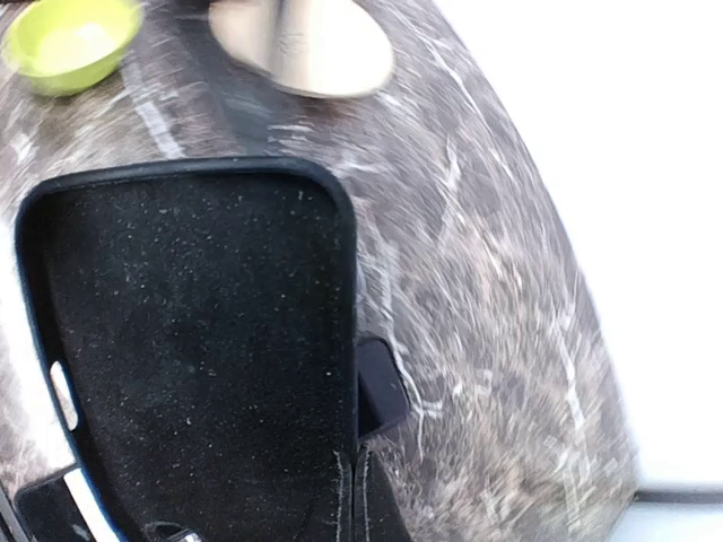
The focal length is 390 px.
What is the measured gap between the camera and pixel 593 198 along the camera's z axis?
0.501m

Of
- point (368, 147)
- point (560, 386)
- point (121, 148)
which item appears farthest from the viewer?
point (560, 386)

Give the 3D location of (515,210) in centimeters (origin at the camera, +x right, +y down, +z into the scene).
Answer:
(21.5, -8.0, 47.2)

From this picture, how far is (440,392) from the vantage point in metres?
0.339

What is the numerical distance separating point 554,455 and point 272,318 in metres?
0.462

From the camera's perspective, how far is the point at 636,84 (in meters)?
0.389

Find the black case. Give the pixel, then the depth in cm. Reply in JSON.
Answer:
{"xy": [191, 340], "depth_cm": 7.9}

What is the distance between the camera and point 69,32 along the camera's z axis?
24.2 cm

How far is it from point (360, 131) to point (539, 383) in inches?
13.77

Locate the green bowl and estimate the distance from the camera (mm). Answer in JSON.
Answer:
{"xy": [64, 43], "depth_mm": 241}

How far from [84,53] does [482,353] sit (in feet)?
1.584

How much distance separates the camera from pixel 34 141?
22.7cm

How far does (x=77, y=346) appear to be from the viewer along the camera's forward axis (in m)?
0.076

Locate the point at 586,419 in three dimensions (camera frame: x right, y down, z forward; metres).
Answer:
(0.326, 0.204, 0.441)

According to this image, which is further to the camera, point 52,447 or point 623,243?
point 623,243

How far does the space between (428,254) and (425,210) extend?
4.8 centimetres

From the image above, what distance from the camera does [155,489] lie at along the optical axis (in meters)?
0.086

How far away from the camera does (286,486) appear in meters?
0.087

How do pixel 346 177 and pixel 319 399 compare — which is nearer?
pixel 319 399
